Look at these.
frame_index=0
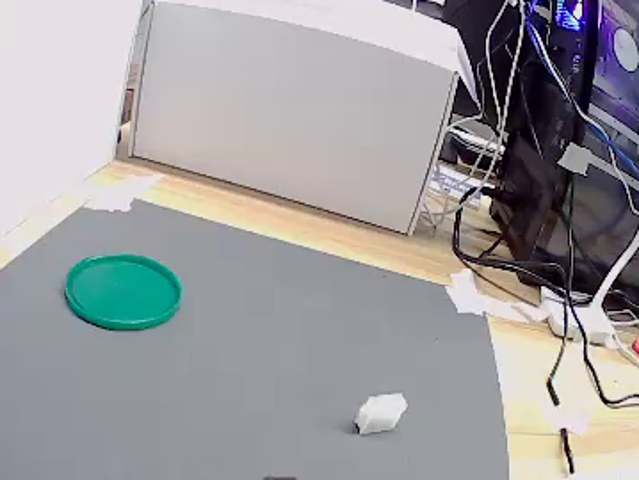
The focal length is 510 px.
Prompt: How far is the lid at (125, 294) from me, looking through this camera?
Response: 337 mm

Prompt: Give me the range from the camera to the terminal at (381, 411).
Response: 276 mm

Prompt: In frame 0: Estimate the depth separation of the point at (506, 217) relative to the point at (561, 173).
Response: 147 mm

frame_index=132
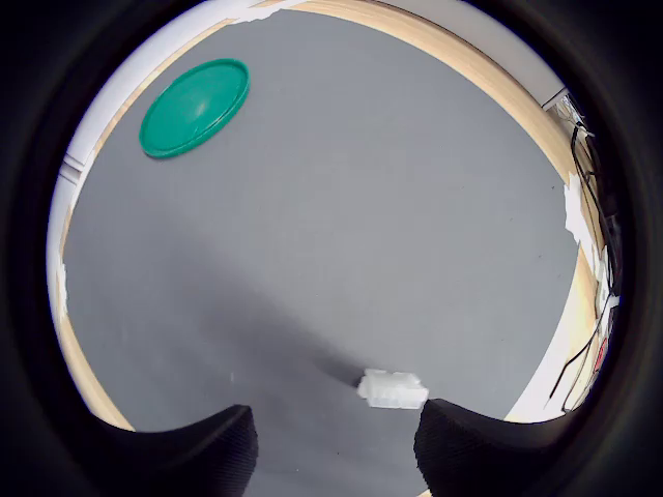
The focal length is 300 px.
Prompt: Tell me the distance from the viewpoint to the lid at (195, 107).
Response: 134 mm

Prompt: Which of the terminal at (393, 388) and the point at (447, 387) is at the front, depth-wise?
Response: the terminal at (393, 388)

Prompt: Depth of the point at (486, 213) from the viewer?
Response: 136 mm

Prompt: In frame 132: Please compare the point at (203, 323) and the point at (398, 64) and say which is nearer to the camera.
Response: the point at (203, 323)

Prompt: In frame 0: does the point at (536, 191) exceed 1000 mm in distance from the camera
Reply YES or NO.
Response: NO

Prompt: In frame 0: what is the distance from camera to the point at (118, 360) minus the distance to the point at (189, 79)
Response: -231 mm

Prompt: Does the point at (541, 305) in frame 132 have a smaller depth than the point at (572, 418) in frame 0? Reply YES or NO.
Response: YES

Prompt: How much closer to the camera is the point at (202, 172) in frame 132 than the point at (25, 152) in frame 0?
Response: 226 mm

